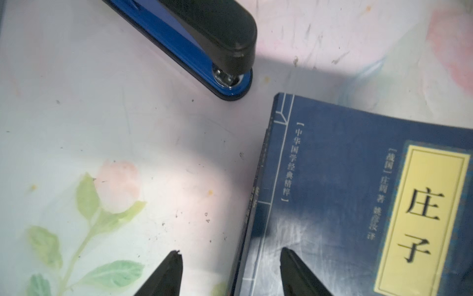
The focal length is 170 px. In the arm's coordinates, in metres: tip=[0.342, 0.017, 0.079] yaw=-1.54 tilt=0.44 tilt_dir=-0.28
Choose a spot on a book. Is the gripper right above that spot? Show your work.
Book: pixel (345, 179)
Spot straight below the gripper: (221, 208)
Gap right in the picture ≈ 0.077 m
Gap up in the picture ≈ 0.036 m
Picture right, in the arm's axes = (cos(yaw), sin(yaw)) = (cos(-1.54), sin(-1.54)) = (0.031, -1.000)
Picture up, in the arm's axes = (-sin(yaw), cos(yaw)) = (1.000, 0.031)
Move = gap right × picture right + gap up × picture up = 0.077 × (0.031, -1.000) + 0.036 × (1.000, 0.031) = (0.038, -0.076) m
Goal = tip + move = (0.342, 0.017) + (0.038, -0.076) = (0.380, -0.059) m
Length of the move = √(0.038² + (-0.076)²) = 0.085 m
Lined up (within 0.02 m)? 0.085 ≥ 0.02, so no
